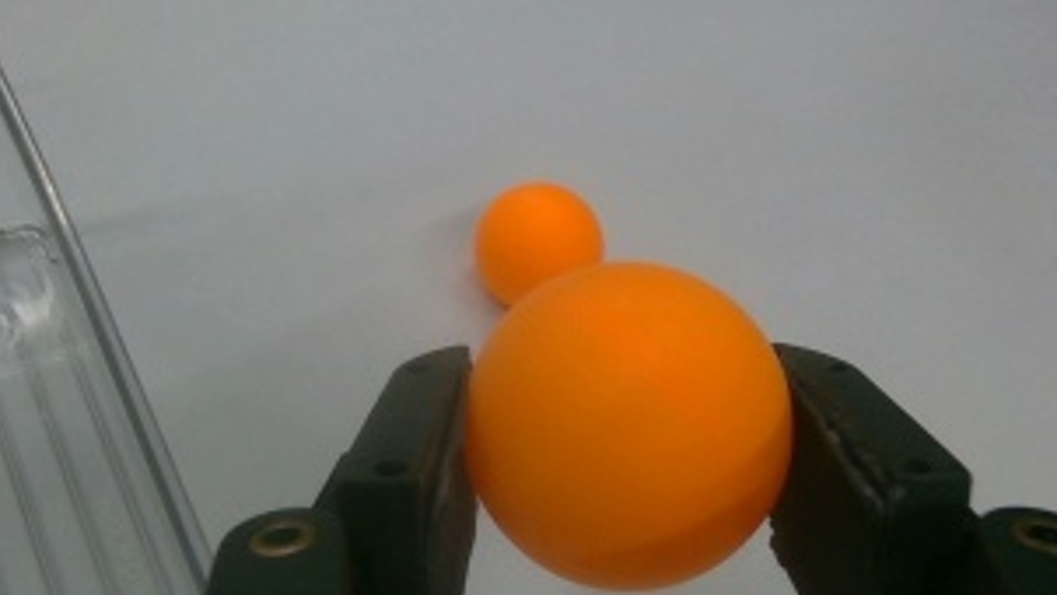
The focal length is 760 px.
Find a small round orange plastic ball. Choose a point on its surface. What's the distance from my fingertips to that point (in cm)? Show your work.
Where the fingertips would meet: at (611, 411), depth ≈ 11.4 cm
Small round orange plastic ball: at (537, 236), depth ≈ 21.9 cm
Ahead = object depth − fingertip depth = 21.9 − 11.4 = 10.5 cm
Right of the fingertips ≈ -1.2 cm
Down from the fingertips ≈ -4.3 cm
Total distance = √(ahead² + right² + down²) = √(10.5² + (-1.2)² + (-4.3)²) = 11.4 cm
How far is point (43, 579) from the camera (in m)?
0.17
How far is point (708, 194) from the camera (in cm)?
29.8
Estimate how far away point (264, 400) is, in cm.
20.8
